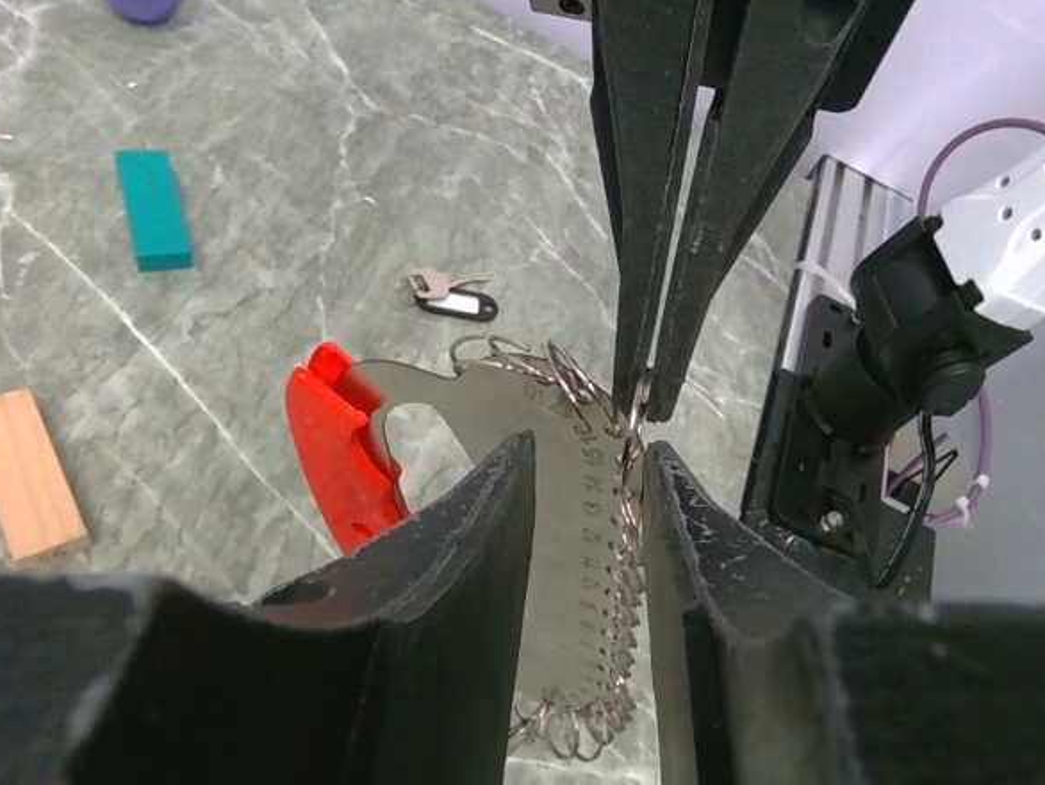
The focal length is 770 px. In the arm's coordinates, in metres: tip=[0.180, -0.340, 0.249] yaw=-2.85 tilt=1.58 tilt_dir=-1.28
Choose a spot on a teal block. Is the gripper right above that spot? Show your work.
Teal block: at (147, 179)
Going straight down, the gripper lands at: (408, 738)
Gap right in the image ≈ -0.190 m
Gap up in the image ≈ 0.252 m
Image right, in the arm's axes = (cos(yaw), sin(yaw)) = (cos(-2.85), sin(-2.85)) = (-0.958, -0.287)
Image up, in the arm's axes = (-sin(yaw), cos(yaw)) = (0.287, -0.958)
Move = gap right · image right + gap up · image up = -0.190 · (-0.958, -0.287) + 0.252 · (0.287, -0.958) = (0.254, -0.187) m
Target = tip + move = (0.180, -0.340) + (0.254, -0.187) = (0.434, -0.527) m
Length of the move = √(0.254² + (-0.187)²) = 0.315 m
Lined up (within 0.02 m)? 0.315 ≥ 0.02, so no
